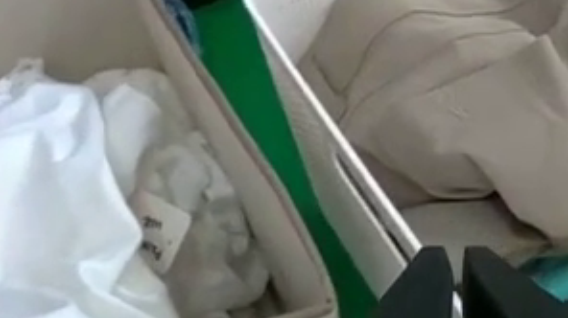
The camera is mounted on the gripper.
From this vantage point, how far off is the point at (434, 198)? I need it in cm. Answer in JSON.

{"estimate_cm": 32.2}

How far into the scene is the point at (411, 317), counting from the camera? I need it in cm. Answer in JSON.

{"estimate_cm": 7.4}

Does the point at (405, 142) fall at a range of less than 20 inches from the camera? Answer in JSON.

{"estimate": true}

